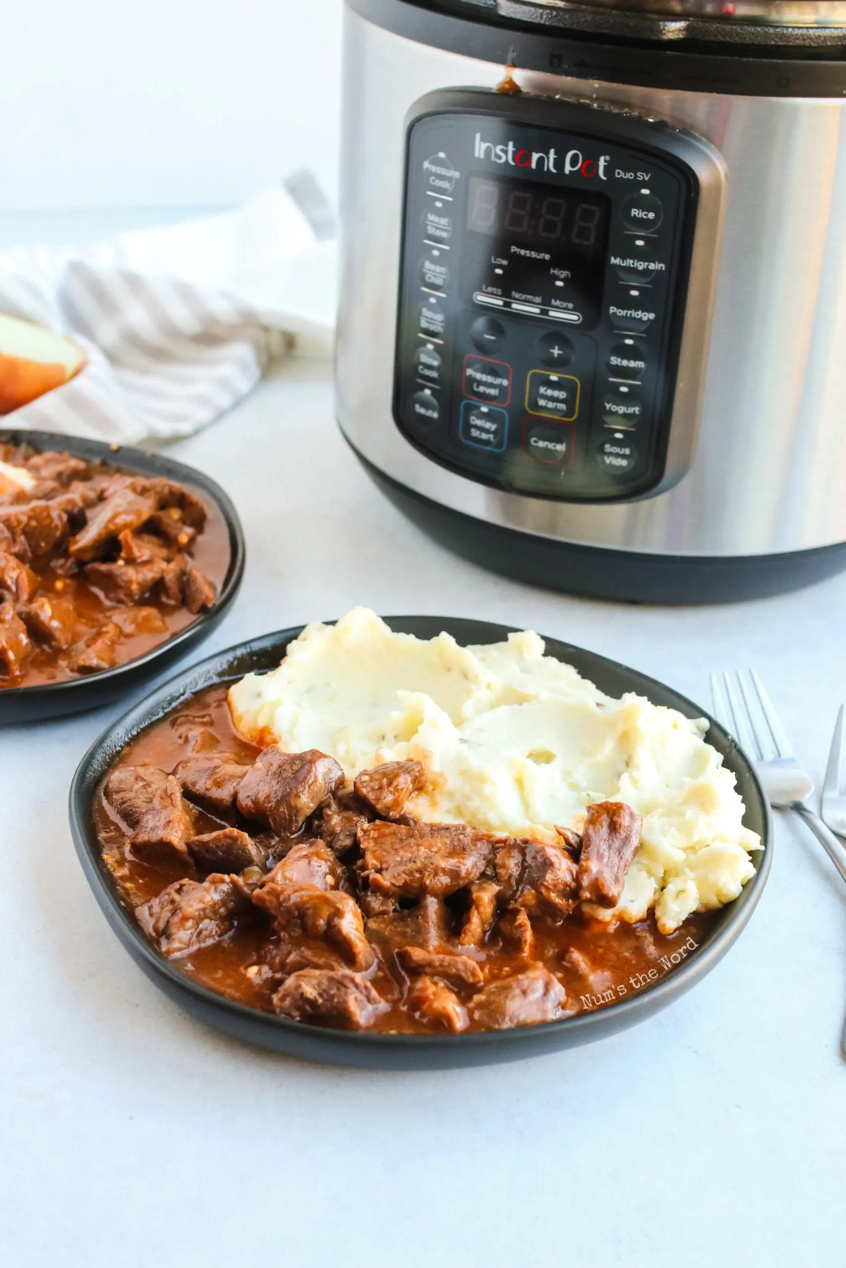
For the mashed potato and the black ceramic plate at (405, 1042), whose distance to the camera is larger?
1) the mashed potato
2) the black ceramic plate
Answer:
1
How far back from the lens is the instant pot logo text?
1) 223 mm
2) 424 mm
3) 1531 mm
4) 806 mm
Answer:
4
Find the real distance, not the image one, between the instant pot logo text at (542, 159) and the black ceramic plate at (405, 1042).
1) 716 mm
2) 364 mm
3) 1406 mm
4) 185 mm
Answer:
2
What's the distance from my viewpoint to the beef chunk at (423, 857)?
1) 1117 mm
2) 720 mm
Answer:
2
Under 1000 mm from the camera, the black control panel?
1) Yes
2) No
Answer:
1
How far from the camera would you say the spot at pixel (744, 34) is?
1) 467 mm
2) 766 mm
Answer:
2
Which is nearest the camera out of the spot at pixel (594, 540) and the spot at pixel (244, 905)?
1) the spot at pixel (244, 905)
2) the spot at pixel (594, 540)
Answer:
1
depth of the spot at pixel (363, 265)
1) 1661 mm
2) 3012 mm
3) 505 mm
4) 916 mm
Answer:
4
